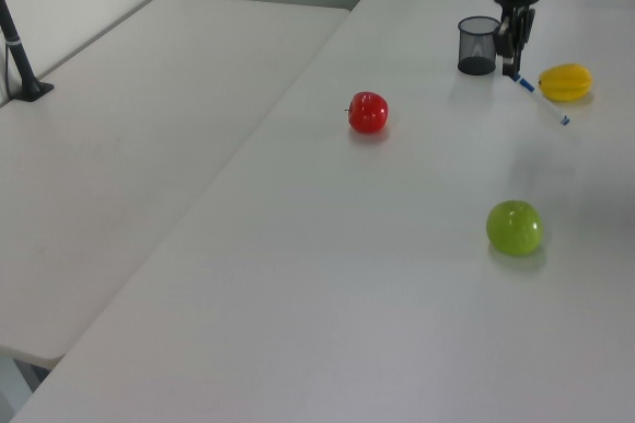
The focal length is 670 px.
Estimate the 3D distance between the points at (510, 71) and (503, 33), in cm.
9.2
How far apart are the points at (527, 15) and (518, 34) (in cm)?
3.6
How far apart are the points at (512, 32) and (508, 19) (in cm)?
2.7
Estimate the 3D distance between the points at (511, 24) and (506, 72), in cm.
9.6
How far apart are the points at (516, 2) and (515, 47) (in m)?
0.082
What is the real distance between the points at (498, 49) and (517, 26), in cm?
4.7
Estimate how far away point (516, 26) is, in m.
1.087
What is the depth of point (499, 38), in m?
1.072
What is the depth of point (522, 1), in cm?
105.3
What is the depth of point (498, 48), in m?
1.096
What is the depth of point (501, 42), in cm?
108.3
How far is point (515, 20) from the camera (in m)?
1.076
